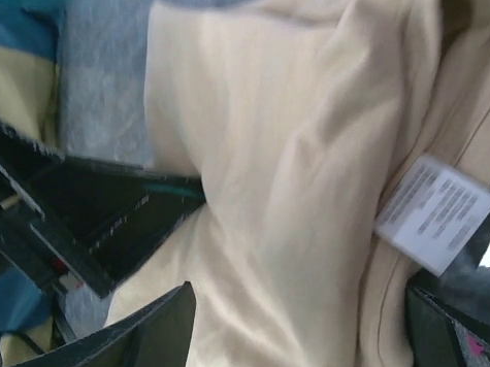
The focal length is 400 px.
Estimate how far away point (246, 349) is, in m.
0.177
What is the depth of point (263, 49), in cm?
16.2
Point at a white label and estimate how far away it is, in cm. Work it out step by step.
Location: (436, 211)
Edge pixels: (408, 256), (464, 174)
Apparent size = sqrt((464 - 408)^2 + (256 - 174)^2) = 99 px
Real size ≈ 3.2 cm
Depth = focal length * real size / apparent size = 400 * 3.2 / 99 = 12.9 cm
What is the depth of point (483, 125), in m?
0.127
